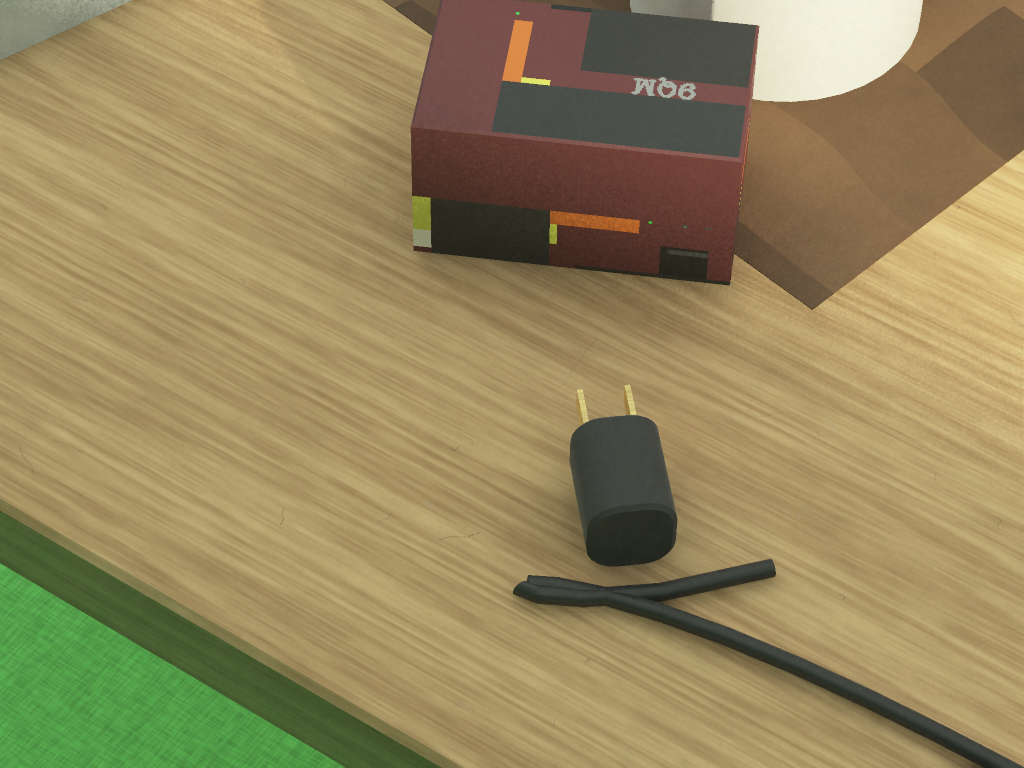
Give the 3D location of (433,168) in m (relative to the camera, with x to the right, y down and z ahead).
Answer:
(-0.021, -0.059, 0.817)

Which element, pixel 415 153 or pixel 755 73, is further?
pixel 755 73

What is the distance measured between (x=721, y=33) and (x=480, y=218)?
3.32 inches

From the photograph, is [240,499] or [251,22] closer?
[240,499]

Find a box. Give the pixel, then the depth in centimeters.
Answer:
(583,138), 80.3 centimeters

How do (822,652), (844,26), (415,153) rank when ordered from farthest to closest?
1. (844,26)
2. (415,153)
3. (822,652)

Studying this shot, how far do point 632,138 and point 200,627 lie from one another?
0.17 metres

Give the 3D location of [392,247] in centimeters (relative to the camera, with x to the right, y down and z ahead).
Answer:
(-3.4, -3.8, 84.5)

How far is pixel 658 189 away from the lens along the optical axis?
0.81 m

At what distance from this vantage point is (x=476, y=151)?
0.81 metres

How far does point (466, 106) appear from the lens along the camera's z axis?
811 millimetres

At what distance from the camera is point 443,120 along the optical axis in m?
0.81

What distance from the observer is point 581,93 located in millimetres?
815

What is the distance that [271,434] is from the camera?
0.80 meters

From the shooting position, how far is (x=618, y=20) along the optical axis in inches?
32.83

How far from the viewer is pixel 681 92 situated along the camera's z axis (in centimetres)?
81.5

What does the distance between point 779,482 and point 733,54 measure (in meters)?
0.12

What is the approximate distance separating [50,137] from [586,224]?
165 millimetres
